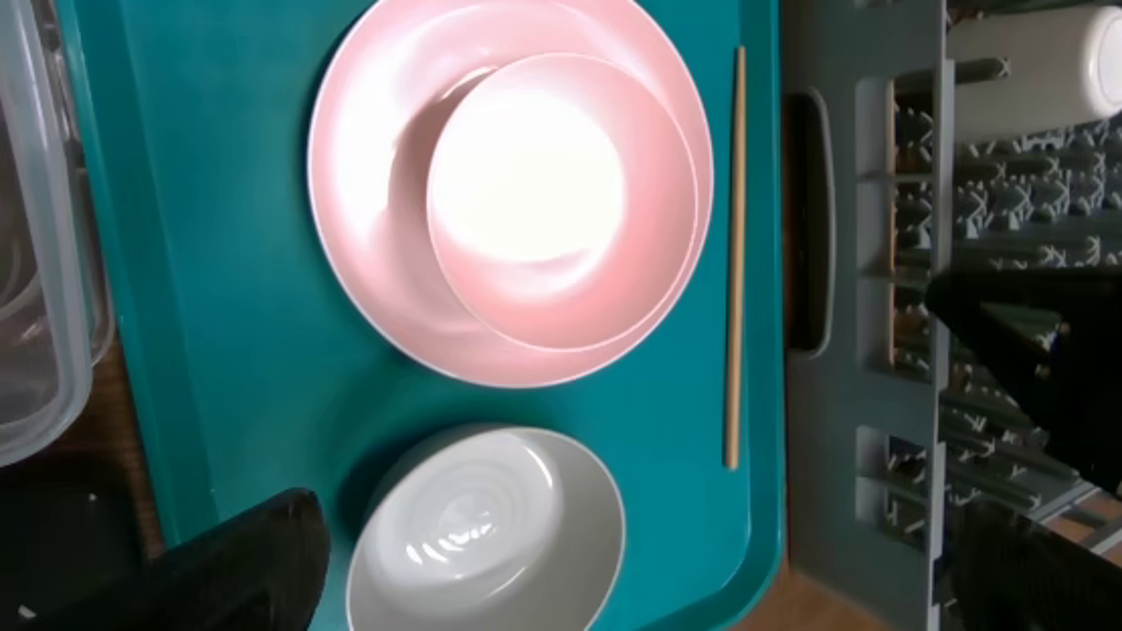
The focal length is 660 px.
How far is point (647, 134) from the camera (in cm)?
29.6
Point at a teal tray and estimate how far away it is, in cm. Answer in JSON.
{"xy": [211, 11], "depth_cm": 23.8}
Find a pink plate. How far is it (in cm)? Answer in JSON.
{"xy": [494, 9], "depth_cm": 28.1}
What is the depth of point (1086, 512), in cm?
47.6
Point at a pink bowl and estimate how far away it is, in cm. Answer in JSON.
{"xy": [563, 213], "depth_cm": 31.2}
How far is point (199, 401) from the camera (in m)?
0.251
